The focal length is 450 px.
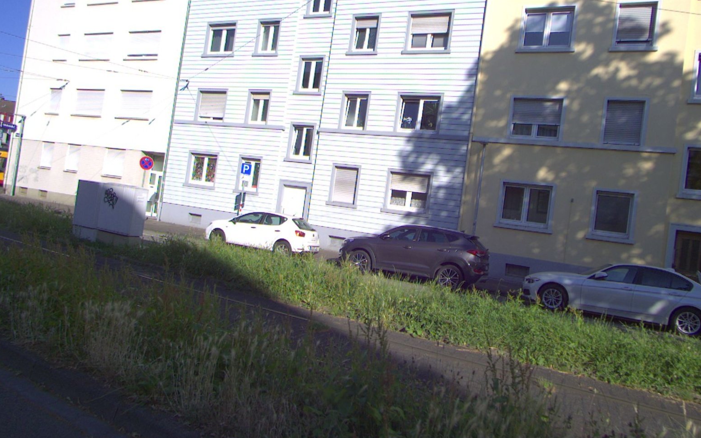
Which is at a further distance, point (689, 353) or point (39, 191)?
point (39, 191)

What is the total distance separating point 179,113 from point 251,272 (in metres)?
16.4

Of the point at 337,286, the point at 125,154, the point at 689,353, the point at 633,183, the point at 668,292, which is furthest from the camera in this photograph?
the point at 125,154

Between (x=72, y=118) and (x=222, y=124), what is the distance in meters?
10.5

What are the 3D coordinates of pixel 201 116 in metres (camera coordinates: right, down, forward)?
(-7.11, -4.76, 21.86)

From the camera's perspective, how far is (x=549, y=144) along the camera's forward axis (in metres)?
15.0

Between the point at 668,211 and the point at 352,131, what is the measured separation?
37.2ft

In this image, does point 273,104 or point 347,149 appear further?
point 273,104

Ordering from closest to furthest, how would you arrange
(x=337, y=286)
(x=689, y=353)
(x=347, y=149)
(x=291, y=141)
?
(x=689, y=353)
(x=337, y=286)
(x=347, y=149)
(x=291, y=141)

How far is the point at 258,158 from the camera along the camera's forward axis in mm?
20119

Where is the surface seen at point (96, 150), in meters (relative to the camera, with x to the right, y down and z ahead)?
(-13.53, -3.55, 24.58)

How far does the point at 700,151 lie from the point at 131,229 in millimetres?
16360

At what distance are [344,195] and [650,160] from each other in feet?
35.6

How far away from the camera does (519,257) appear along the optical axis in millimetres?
15266

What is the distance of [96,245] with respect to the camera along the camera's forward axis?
1063 cm

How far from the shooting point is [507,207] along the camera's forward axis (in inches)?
635

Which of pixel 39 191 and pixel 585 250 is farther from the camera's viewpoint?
pixel 39 191

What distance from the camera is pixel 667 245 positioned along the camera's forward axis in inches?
535

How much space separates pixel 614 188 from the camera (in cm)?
1418

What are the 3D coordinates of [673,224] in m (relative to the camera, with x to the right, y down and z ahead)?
(10.11, 0.17, 13.55)

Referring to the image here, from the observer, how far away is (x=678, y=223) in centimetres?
1351

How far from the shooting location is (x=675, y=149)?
13493 mm

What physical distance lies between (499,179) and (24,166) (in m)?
26.9
